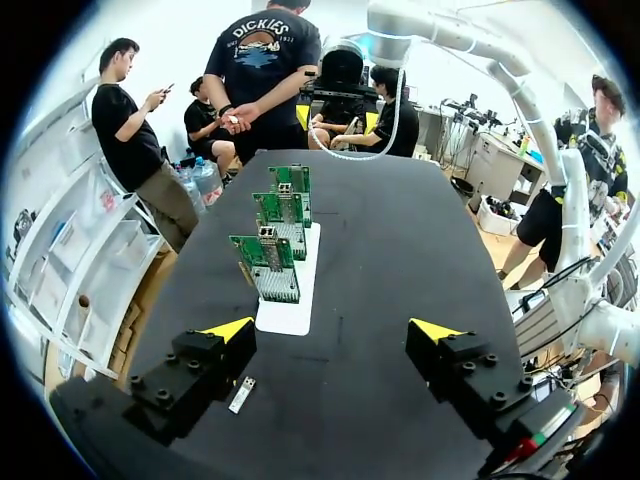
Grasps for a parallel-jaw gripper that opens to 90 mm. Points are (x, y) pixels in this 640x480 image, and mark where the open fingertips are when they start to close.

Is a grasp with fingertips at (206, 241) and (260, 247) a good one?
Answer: No

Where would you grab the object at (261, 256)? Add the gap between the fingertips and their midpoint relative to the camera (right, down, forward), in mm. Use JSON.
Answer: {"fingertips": [[225, 252], [298, 251]], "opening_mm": 79, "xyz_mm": [-71, 7, 206]}

